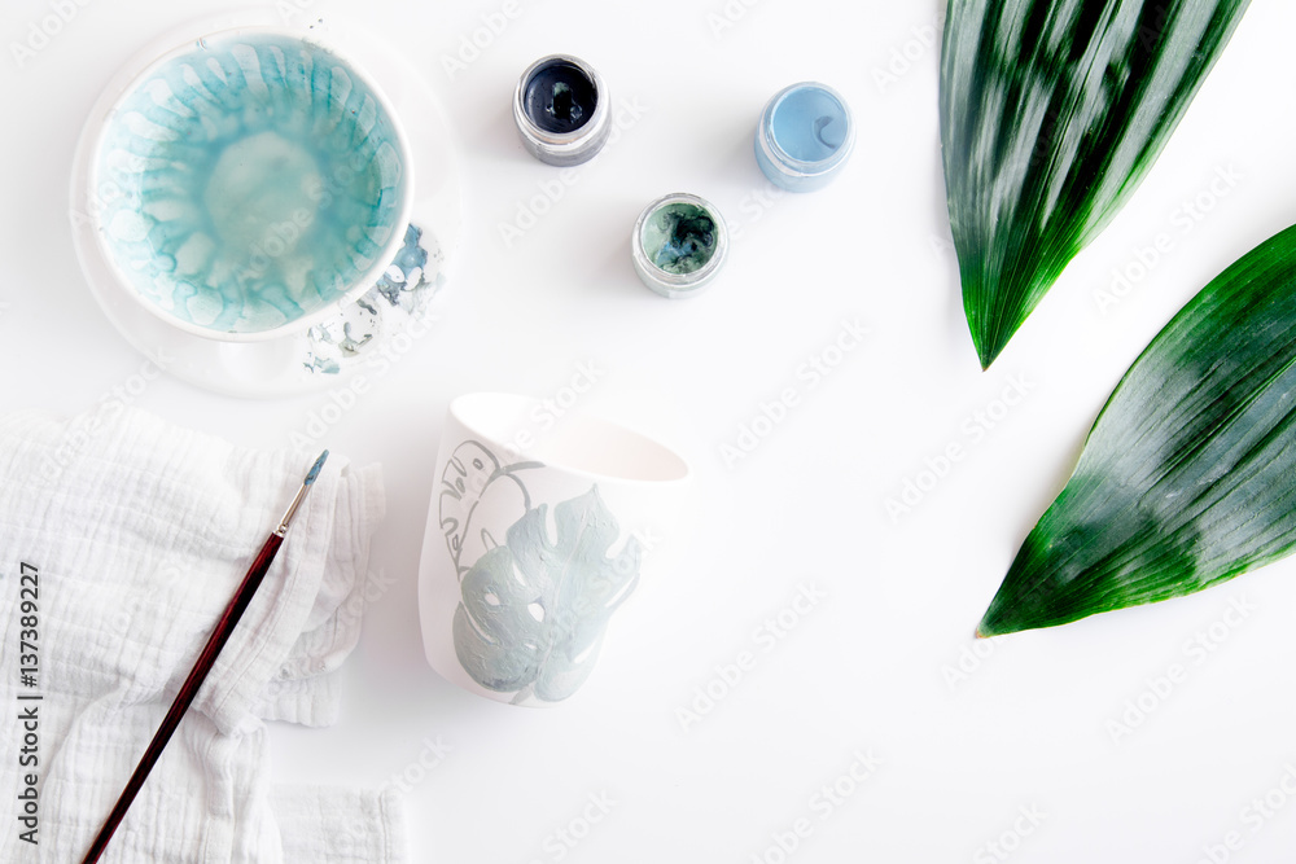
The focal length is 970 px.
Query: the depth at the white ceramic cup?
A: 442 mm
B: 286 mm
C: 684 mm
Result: B: 286 mm
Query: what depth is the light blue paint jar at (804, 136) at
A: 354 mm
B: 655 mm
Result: A: 354 mm
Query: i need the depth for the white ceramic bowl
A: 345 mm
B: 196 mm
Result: A: 345 mm
